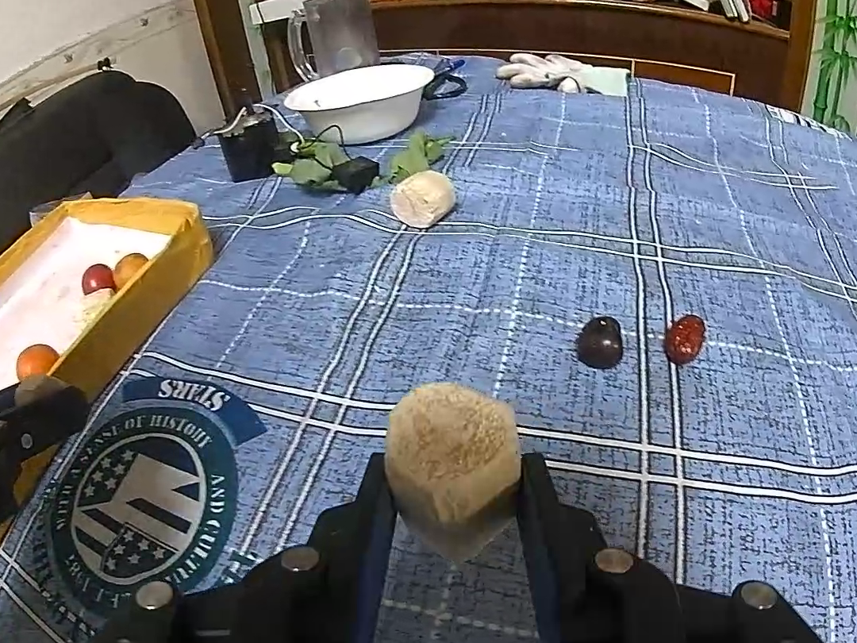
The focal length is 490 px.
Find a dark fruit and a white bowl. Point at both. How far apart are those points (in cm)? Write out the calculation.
Dark fruit: pixel (601, 336), depth ≈ 20.4 cm
White bowl: pixel (372, 103), depth ≈ 36.0 cm
Difference across the image ≈ 23.2 cm
Depth difference = 36.0 − 20.4 = 15.6 cm
Distance = √(difference across the image² + depth difference²) = √(23.2² + 15.6²) = 28.0 cm
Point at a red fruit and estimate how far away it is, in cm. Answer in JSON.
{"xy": [99, 275], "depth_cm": 26.3}
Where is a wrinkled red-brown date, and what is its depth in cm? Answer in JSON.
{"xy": [685, 336], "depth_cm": 20.2}
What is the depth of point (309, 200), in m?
0.34
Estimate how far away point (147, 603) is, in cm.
5.9
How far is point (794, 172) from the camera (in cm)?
32.8
